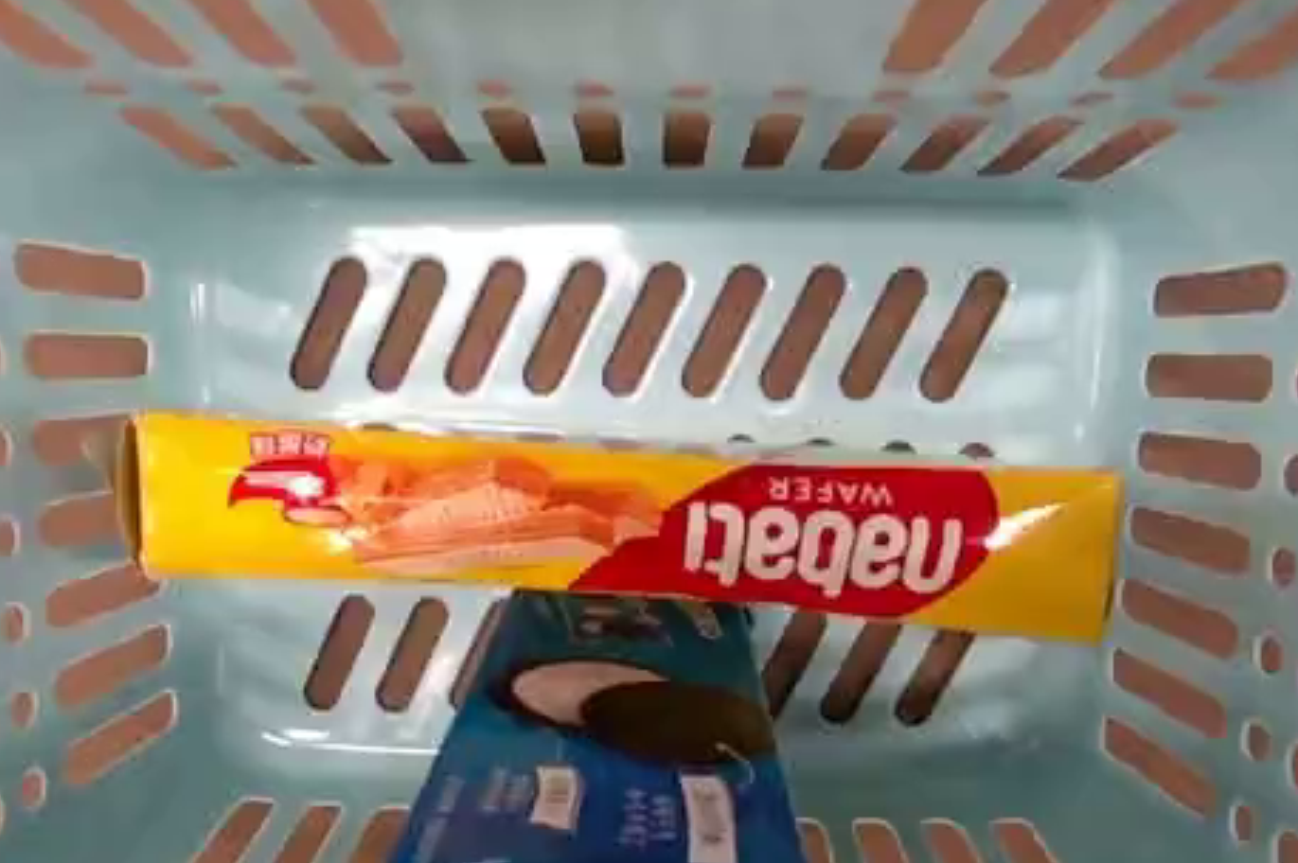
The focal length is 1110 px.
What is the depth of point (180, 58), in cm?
19.8
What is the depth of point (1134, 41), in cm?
18.0
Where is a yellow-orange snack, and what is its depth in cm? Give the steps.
Location: (969, 549)
Edges: (118, 491), (1110, 558)
Size in pixels = sqrt((1110 - 118)^2 + (558 - 491)^2) = 994 px
Real size: about 19.8 cm
Distance = focal length * real size / size in pixels = 1110 * 19.8 / 994 = 22.1 cm
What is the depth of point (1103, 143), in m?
0.24
